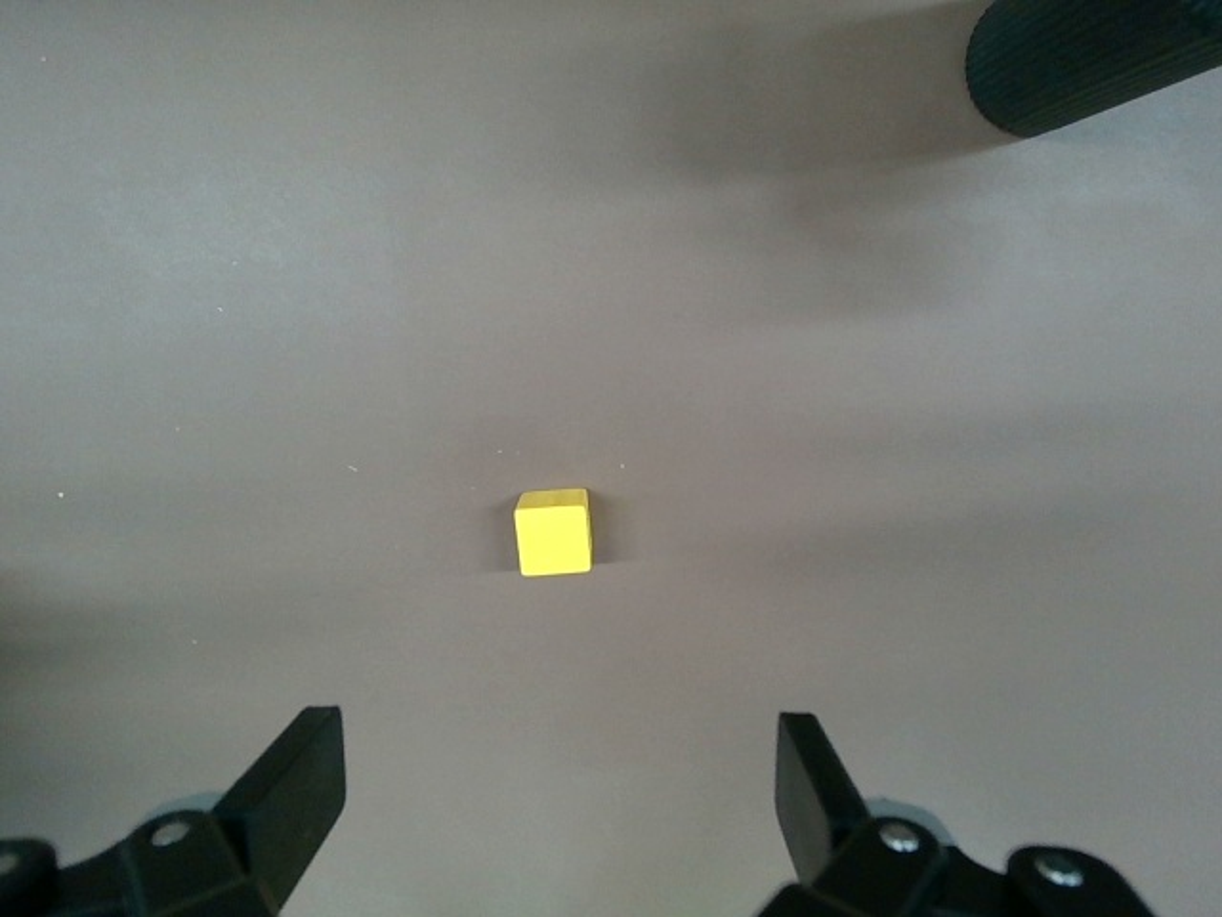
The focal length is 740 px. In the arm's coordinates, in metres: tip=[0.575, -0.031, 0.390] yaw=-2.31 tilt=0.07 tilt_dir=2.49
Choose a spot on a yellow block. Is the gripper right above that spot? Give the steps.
Yellow block: pixel (548, 516)
Going straight down, the gripper lands at: (592, 446)
Gap right in the picture ~ -0.029 m
Gap up in the picture ~ -0.039 m
Picture right, in the arm's axes = (cos(yaw), sin(yaw)) = (cos(-2.31), sin(-2.31)) = (-0.674, -0.739)
Picture up, in the arm's axes = (-sin(yaw), cos(yaw)) = (0.739, -0.674)
Move = gap right * picture right + gap up * picture up = -0.029 * (-0.674, -0.739) + (-0.039) * (0.739, -0.674) = (-0.009, 0.048) m
Goal = tip + move = (0.575, -0.031) + (-0.009, 0.048) = (0.566, 0.017) m
Length of the move = sqrt((-0.009)**2 + 0.048**2) = 0.049 m
Lined up (within 0.02 m)? 0.049 >= 0.02, so no
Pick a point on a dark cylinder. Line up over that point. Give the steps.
Dark cylinder: pixel (1051, 62)
Going straight down, the gripper lands at: (592, 446)
Gap right in the picture ~ 0.260 m
Gap up in the picture ~ 0.229 m
Picture right, in the arm's axes = (cos(yaw), sin(yaw)) = (cos(-2.31), sin(-2.31)) = (-0.674, -0.739)
Picture up, in the arm's axes = (-sin(yaw), cos(yaw)) = (0.739, -0.674)
Move = gap right * picture right + gap up * picture up = 0.260 * (-0.674, -0.739) + 0.229 * (0.739, -0.674) = (-0.006, -0.346) m
Goal = tip + move = (0.575, -0.031) + (-0.006, -0.346) = (0.569, -0.377) m
Length of the move = sqrt((-0.006)**2 + (-0.346)**2) = 0.346 m
Lined up before the move (within 0.02 m)? 0.346 >= 0.02, so no
